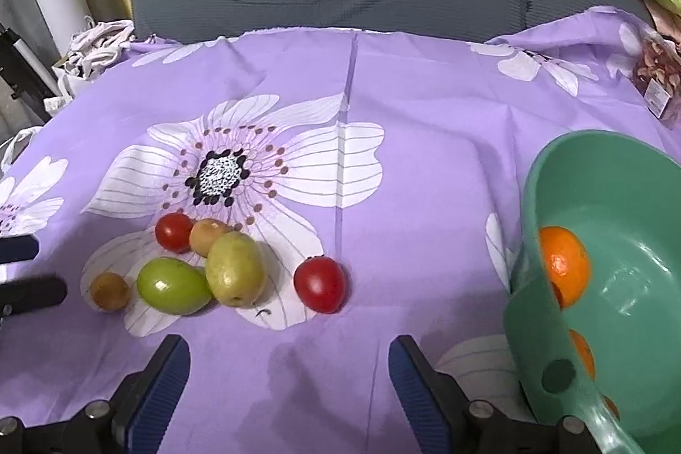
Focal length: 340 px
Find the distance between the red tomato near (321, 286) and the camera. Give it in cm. 17.4 centimeters, roughly.
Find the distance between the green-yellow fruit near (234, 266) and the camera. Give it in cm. 17.8 centimeters, roughly.
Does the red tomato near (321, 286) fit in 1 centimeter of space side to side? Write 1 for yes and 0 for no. 0
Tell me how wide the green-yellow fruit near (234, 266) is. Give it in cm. About 3.2 centimeters, judging by the image.
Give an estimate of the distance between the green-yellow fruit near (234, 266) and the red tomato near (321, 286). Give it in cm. My estimate is 4.6 centimeters.
